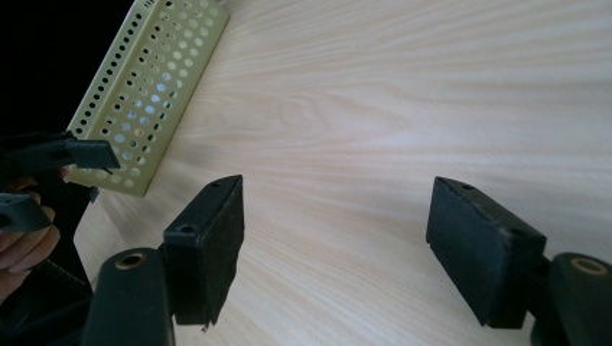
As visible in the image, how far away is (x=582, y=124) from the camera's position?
111mm

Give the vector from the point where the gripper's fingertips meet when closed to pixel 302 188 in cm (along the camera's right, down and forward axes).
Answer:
(-1.1, 0.3, 8.6)

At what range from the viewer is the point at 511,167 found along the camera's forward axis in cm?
12.1

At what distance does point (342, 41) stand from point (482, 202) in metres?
0.190

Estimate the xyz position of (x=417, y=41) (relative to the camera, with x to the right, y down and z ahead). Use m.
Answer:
(0.064, -0.075, 0.178)

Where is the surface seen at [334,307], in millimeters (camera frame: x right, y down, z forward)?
(14, 65, 152)

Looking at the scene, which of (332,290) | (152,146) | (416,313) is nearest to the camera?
(416,313)

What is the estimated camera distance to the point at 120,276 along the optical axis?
62mm

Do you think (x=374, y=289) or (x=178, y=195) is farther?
(x=178, y=195)

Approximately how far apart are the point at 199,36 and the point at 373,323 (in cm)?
38.7

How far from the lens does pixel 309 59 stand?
247 mm

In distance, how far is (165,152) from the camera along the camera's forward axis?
1.299ft

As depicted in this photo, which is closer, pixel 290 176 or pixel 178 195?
pixel 290 176

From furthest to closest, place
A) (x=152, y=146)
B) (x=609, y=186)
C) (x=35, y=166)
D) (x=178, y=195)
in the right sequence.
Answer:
(x=152, y=146)
(x=178, y=195)
(x=35, y=166)
(x=609, y=186)

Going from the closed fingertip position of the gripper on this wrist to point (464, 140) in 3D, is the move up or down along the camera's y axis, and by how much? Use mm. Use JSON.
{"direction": "up", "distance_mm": 21}

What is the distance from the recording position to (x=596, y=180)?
10.2cm

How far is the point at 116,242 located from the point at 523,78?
451 millimetres

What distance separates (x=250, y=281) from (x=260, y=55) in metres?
0.218

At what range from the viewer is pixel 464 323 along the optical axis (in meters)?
0.113

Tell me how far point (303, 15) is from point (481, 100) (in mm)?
195

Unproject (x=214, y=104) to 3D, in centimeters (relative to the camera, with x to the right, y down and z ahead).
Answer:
(-10.0, -7.5, 34.6)

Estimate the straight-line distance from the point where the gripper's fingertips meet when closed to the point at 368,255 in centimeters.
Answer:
5.4

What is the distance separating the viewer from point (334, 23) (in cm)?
24.2

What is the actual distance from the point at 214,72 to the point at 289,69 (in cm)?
15.9

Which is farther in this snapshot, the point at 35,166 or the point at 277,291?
the point at 35,166

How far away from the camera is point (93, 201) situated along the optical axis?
55.5cm

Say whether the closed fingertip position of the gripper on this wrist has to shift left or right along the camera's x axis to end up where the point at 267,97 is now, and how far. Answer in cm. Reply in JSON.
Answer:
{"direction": "left", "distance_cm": 4.1}
